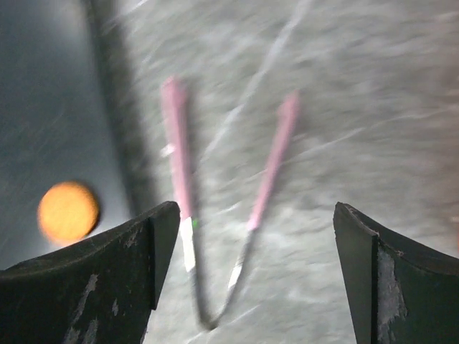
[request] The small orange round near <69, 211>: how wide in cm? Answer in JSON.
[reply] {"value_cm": 4.6}
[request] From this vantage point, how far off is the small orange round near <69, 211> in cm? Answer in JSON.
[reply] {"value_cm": 22.7}
